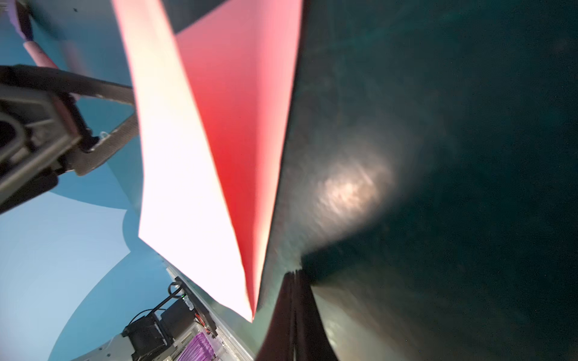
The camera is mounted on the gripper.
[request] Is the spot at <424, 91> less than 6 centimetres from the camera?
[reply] yes
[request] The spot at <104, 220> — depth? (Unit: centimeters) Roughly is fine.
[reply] Close to 61 centimetres.
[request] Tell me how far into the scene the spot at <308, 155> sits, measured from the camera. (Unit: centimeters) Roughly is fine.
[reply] Maybe 6 centimetres.
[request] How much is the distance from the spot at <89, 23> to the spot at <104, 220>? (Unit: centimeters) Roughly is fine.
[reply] The distance is about 68 centimetres.
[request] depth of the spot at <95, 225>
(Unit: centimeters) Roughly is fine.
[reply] 60 centimetres.
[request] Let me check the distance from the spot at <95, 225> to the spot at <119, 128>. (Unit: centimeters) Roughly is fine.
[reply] Somewhere around 69 centimetres.
